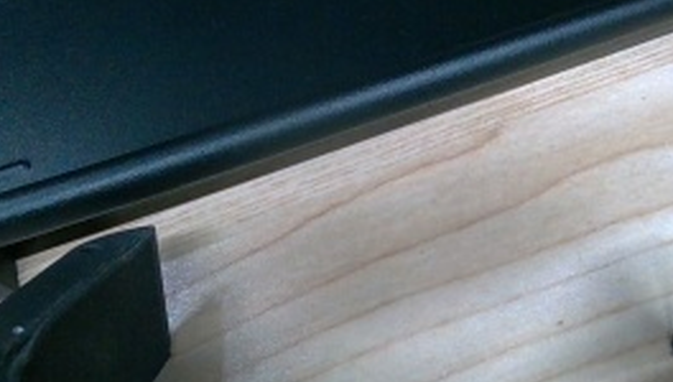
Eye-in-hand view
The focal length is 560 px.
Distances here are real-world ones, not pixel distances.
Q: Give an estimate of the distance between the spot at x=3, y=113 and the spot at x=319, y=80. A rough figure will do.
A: 9 cm
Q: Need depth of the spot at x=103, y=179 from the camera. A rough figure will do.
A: 14 cm
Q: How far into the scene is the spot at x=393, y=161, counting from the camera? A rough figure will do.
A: 16 cm
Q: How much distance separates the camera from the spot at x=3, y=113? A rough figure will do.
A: 16 cm
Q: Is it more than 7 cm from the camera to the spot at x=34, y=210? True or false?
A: true
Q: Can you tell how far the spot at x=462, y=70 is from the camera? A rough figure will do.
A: 15 cm
